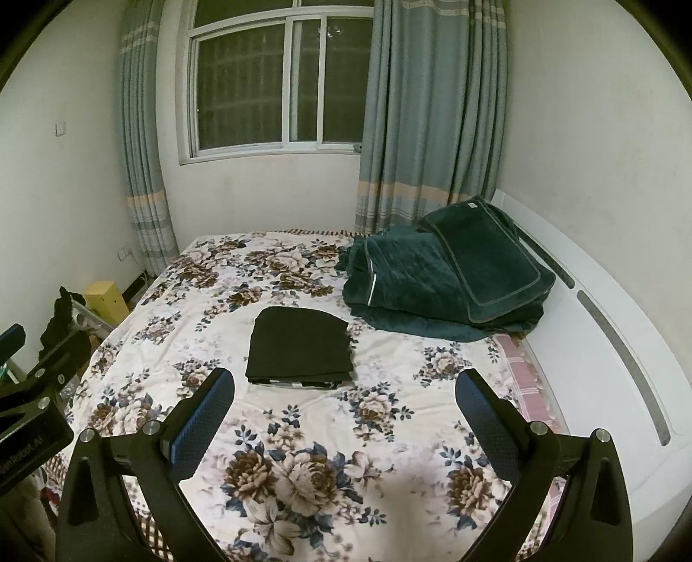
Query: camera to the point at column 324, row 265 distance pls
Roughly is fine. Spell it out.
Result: One hundred twenty-nine centimetres.
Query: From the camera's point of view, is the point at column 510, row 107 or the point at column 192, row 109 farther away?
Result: The point at column 192, row 109.
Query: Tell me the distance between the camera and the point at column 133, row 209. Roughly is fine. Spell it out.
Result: One hundred fifty-four centimetres.
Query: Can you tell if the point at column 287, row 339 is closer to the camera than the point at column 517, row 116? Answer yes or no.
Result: Yes.
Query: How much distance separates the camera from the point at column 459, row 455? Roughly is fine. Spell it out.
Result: Fifty-nine centimetres.
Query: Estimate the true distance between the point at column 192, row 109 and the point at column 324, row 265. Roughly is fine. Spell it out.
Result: One hundred fifty-nine centimetres.
